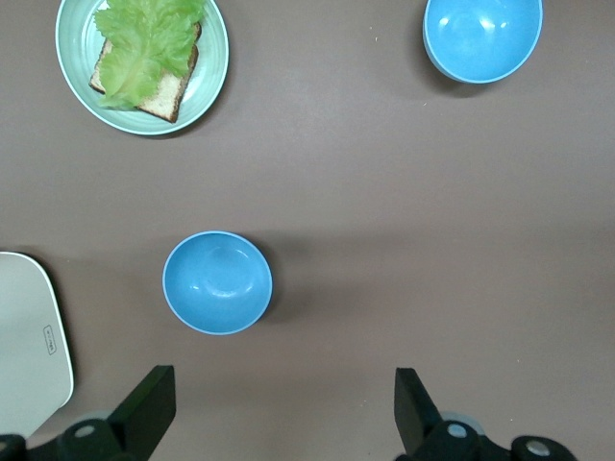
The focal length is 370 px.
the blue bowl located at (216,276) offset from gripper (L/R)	Left: 11.6 cm
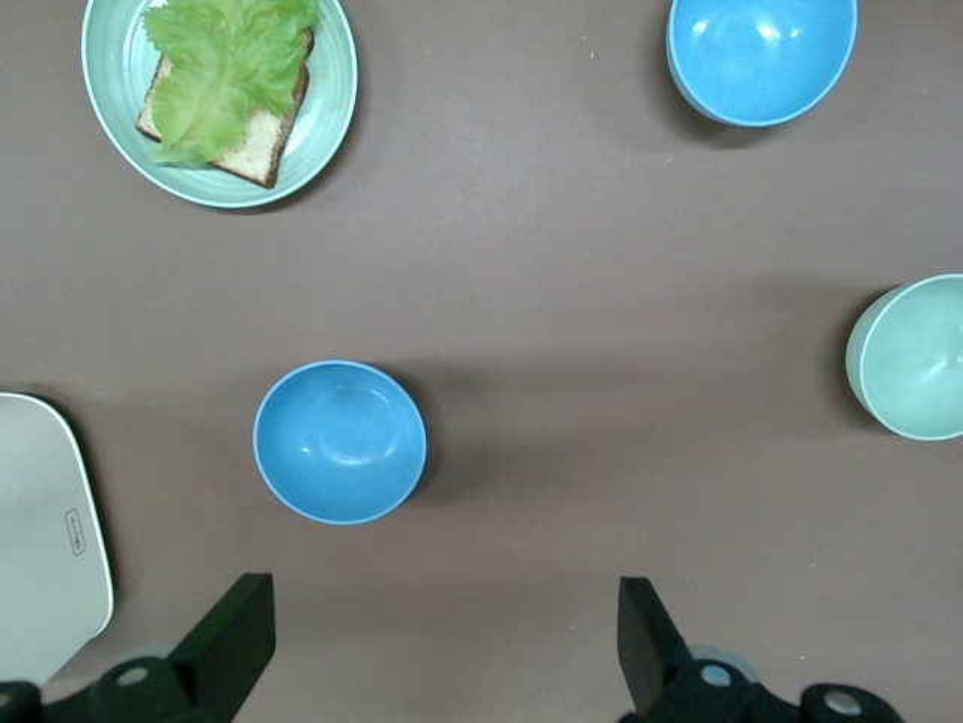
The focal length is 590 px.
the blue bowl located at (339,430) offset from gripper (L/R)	Left: 11.5 cm
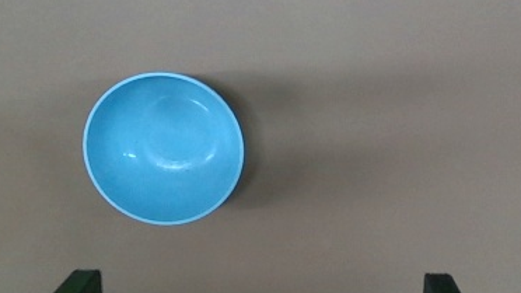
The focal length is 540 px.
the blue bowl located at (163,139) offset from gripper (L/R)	Left: 11.6 cm
